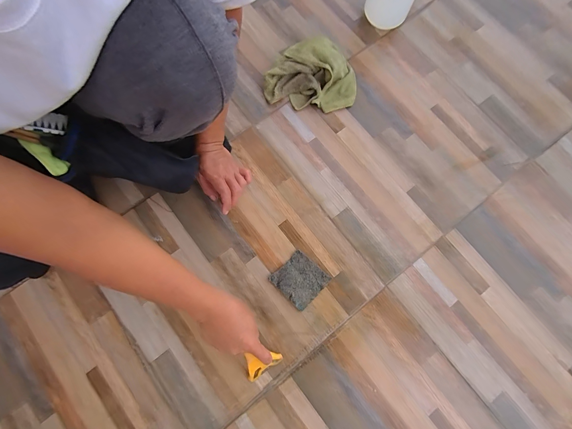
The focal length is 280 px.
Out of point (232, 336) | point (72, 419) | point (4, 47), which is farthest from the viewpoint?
point (72, 419)

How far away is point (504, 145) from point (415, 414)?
0.530m

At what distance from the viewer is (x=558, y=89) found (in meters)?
0.576

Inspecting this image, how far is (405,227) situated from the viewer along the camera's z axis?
0.523 metres

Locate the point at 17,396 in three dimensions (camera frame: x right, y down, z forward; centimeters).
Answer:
(-42.7, 29.0, 44.4)

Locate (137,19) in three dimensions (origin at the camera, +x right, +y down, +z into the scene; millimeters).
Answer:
(-104, -137, 196)

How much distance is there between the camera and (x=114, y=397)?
450 mm

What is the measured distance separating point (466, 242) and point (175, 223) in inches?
21.29

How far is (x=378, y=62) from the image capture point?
621 mm

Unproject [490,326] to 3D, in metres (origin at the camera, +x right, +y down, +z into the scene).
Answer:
(0.358, 0.197, 0.489)

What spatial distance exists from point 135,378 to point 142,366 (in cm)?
2.1

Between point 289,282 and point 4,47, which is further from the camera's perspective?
point 289,282

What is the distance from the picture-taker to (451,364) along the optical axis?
473 millimetres

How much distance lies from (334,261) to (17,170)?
1.431 ft

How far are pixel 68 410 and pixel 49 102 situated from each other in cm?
48.6

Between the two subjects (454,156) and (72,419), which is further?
(454,156)

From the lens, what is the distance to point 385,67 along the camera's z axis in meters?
0.615

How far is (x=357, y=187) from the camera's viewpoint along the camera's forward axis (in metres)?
0.539

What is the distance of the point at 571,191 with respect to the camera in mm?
544

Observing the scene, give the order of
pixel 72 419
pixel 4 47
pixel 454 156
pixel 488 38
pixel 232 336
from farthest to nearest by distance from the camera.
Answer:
1. pixel 488 38
2. pixel 454 156
3. pixel 72 419
4. pixel 232 336
5. pixel 4 47

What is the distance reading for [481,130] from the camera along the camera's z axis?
0.568m

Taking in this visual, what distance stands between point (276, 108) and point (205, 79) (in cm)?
36.7

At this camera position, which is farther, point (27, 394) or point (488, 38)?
point (488, 38)
